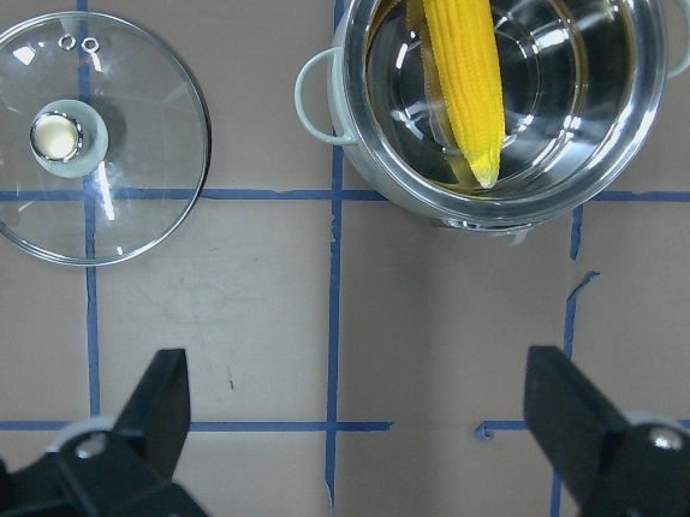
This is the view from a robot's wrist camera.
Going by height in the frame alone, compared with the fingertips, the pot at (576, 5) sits higher.
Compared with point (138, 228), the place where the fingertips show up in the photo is lower.
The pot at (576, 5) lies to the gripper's right.
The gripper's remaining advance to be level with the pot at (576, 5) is 34.1 centimeters.
